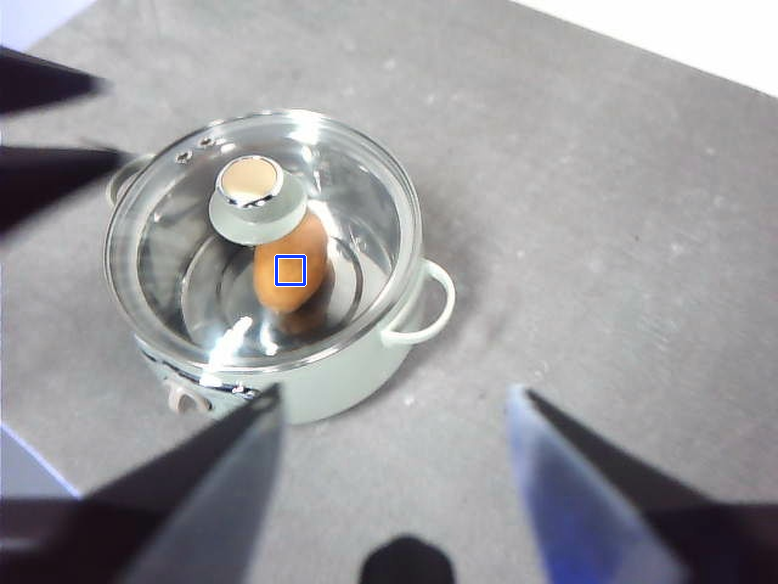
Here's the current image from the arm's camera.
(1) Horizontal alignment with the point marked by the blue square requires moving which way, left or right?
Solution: left
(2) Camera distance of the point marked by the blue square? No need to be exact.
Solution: ~0.44 metres
